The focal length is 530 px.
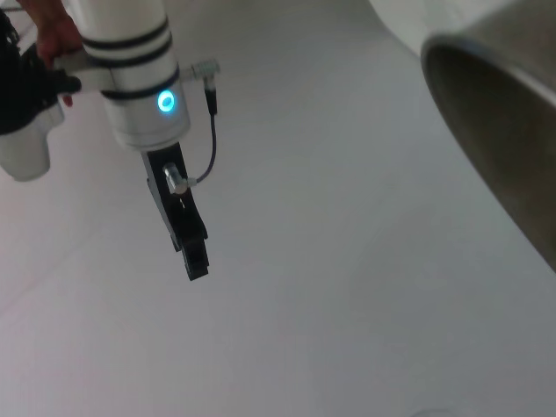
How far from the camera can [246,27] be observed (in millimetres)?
542

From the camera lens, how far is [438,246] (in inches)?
18.28

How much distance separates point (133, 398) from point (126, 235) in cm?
15.1

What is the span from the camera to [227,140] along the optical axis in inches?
20.61

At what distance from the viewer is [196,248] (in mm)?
373

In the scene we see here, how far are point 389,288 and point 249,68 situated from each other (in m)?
0.252

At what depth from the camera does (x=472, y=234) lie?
46.1 centimetres

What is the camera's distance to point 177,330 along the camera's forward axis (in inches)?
19.43

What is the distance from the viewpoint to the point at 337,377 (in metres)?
0.457

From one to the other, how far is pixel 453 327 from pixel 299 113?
23.6 cm

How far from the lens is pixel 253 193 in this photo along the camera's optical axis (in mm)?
508

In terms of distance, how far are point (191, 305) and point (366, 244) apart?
0.558 ft

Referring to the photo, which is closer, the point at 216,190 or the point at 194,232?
the point at 194,232

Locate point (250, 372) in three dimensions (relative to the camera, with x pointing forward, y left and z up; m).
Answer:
(0.472, 0.024, -0.145)

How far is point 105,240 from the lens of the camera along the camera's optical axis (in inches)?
20.70

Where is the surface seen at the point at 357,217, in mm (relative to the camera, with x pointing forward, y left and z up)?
(484, -71, -8)

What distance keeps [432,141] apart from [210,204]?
21.3cm

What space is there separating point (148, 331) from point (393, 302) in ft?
0.741

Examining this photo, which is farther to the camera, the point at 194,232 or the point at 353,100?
the point at 353,100

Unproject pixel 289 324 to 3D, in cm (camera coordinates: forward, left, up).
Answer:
(47.6, -1.0, -10.3)
